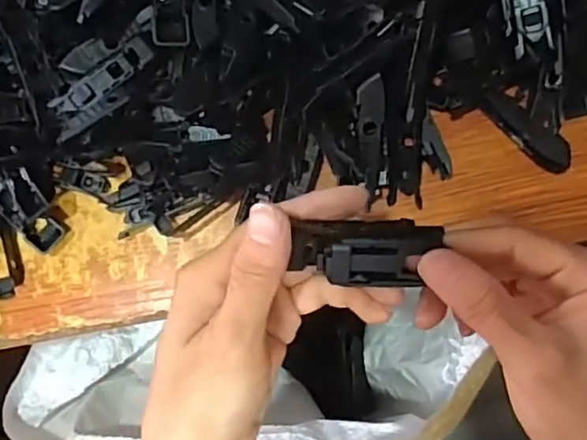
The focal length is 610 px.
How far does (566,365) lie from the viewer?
216 mm

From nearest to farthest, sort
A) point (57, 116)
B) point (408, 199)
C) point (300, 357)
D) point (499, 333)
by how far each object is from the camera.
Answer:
point (499, 333), point (57, 116), point (408, 199), point (300, 357)

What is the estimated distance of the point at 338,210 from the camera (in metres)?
0.254

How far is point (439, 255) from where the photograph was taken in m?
0.228

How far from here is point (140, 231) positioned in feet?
1.178

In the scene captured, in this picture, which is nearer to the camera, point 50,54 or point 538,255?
point 538,255

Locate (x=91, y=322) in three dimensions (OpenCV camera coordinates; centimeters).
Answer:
(-11.7, 6.0, 35.5)

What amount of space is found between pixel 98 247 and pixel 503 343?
23.7cm

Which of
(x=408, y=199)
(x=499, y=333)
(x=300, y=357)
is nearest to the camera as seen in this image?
(x=499, y=333)

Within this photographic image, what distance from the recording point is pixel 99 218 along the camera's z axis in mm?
362

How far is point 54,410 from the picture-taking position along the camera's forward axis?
0.425 metres

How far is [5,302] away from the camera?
0.356 metres

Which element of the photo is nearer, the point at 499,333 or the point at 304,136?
the point at 499,333

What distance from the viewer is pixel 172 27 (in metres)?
0.330

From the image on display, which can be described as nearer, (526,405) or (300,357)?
(526,405)

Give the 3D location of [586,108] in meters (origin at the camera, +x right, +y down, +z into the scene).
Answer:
(0.172, -0.066, 0.360)

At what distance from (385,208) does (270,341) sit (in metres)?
0.127

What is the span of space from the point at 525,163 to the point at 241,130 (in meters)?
0.169

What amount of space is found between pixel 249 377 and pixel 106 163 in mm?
195

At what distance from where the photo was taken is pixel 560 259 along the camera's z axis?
0.744 feet

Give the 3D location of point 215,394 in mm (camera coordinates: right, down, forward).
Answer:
(-27, 62, 217)

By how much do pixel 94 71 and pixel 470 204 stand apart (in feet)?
0.733

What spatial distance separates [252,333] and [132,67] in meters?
0.172
